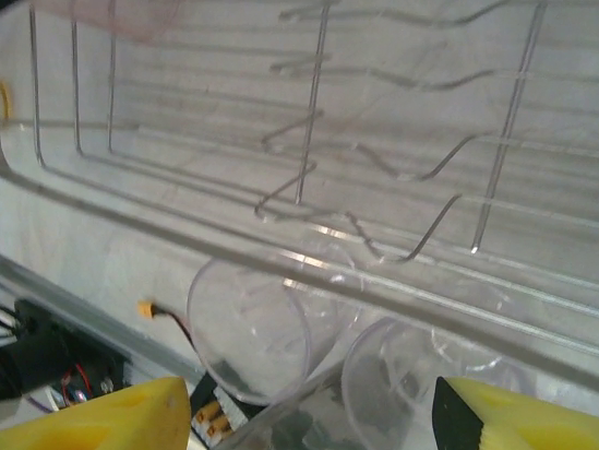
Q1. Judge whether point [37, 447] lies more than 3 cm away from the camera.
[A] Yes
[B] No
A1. A

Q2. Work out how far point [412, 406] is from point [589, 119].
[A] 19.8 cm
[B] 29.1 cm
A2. A

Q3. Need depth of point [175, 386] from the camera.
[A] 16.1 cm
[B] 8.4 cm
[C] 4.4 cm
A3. B

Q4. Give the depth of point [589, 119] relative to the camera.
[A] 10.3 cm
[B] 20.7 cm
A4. B

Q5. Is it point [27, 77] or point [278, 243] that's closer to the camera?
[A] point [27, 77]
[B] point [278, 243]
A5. B

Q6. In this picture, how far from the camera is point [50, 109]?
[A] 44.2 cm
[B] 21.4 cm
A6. A

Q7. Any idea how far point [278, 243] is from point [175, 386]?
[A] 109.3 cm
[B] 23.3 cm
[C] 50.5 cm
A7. B

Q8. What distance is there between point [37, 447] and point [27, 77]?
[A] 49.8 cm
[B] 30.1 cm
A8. A

